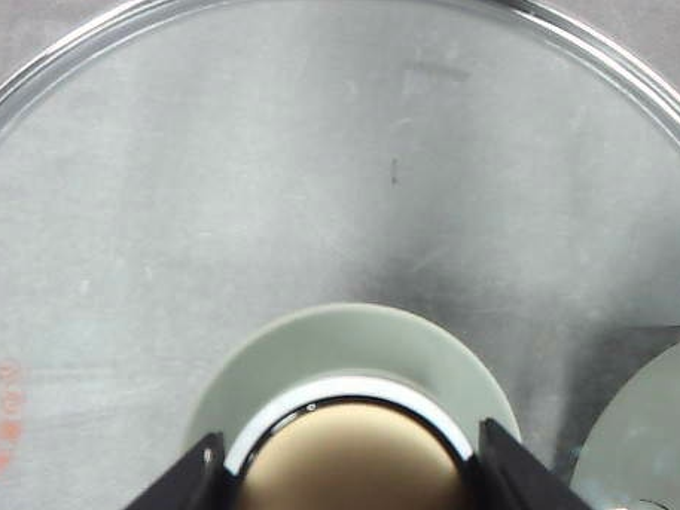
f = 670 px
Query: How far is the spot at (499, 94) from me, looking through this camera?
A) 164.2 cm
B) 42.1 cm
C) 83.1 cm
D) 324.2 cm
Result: B)
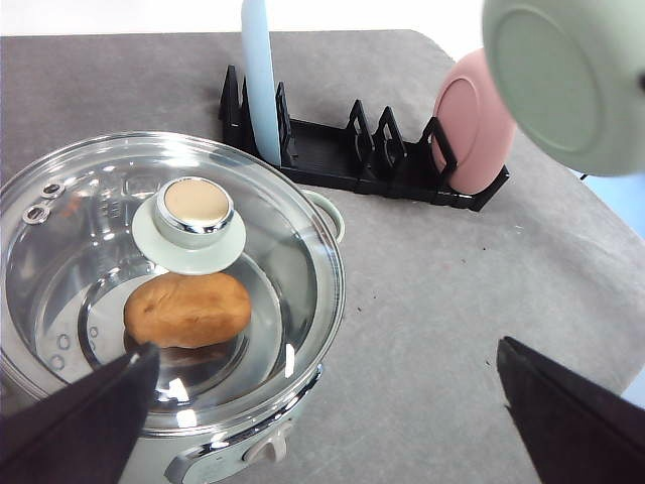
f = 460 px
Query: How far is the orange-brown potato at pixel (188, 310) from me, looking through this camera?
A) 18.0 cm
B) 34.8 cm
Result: B)
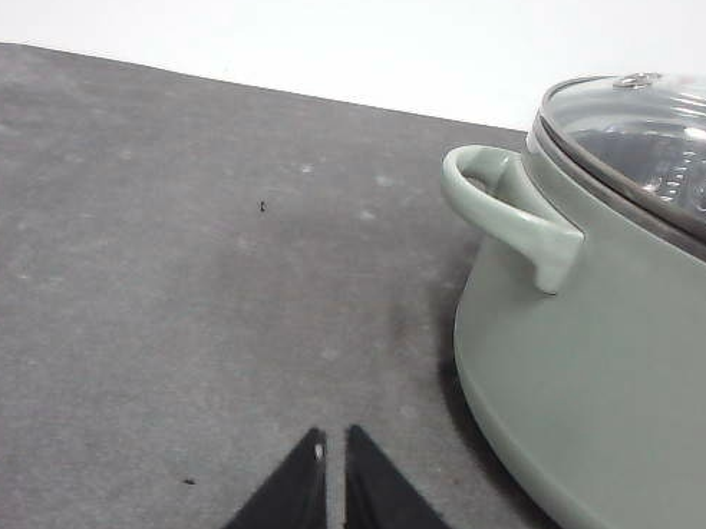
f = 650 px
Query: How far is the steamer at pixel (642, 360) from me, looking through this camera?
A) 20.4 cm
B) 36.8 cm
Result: A)
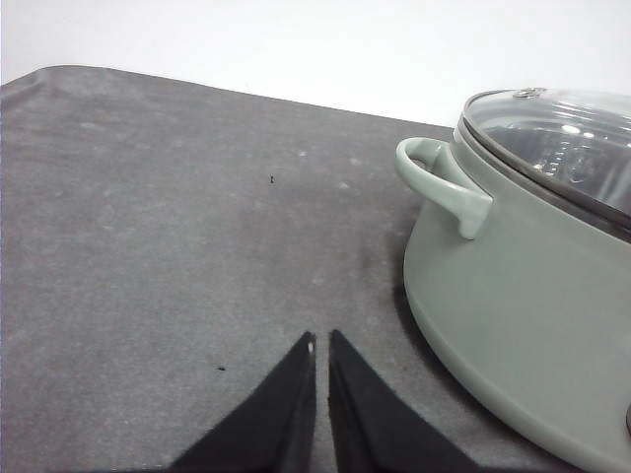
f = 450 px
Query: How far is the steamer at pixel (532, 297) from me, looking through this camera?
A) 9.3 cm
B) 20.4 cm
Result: B)
